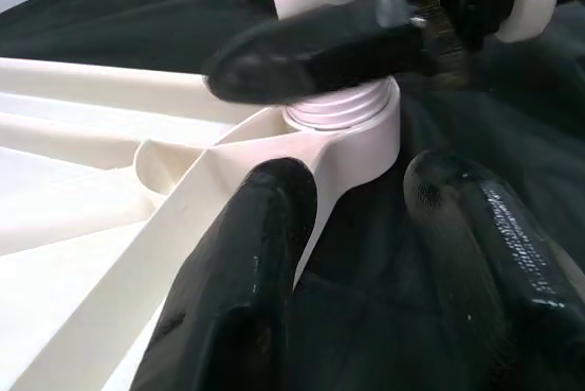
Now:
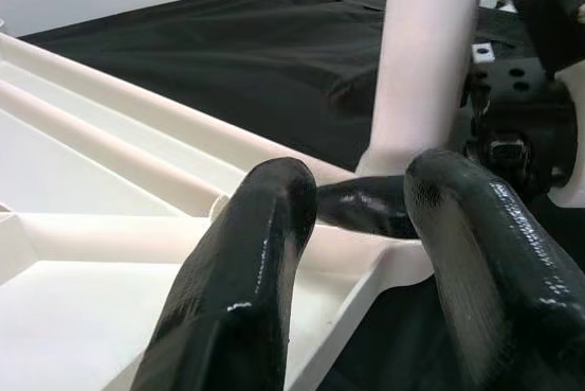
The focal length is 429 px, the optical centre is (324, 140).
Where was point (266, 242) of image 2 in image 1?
on the gripper
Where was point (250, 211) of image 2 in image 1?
on the gripper
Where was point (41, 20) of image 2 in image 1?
out of view
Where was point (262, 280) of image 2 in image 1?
on the gripper
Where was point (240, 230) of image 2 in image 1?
on the gripper
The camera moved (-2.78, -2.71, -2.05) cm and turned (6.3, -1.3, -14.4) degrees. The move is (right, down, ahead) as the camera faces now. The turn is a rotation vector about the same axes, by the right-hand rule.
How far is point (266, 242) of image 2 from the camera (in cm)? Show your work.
In image 1: it moves with the camera, so can't triangulate
Depth by eye ≈ 6.4 cm
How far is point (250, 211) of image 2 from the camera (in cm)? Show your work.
In image 1: it moves with the camera, so can't triangulate
Depth by eye ≈ 7.0 cm
